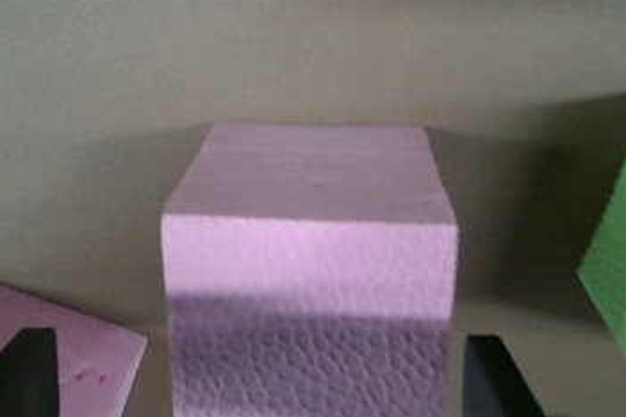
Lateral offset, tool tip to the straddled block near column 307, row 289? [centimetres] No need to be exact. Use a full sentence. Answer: In the left-right direction, the straddled block near column 307, row 289 is displaced from the claw by 1 centimetre to the right.
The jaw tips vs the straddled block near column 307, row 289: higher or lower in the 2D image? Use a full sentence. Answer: In the 2D image, the jaw tips appear lower than the straddled block near column 307, row 289.
